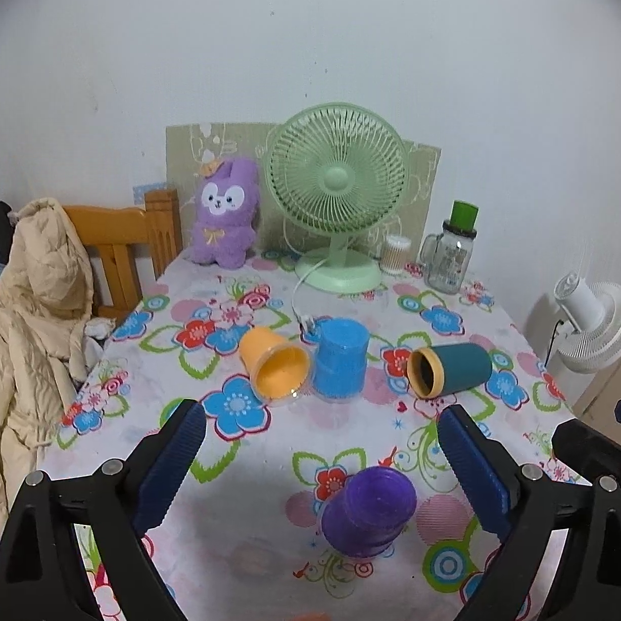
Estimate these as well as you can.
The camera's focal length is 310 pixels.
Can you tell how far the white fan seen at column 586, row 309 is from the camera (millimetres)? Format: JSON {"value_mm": 586}
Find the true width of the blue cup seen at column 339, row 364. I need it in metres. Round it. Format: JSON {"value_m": 0.06}
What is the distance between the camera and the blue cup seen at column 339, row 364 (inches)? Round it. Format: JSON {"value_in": 13}
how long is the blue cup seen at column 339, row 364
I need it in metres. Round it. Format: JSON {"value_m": 0.09}
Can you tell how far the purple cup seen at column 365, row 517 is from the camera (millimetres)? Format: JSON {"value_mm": 177}
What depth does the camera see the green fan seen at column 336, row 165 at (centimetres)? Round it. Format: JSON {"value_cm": 40}
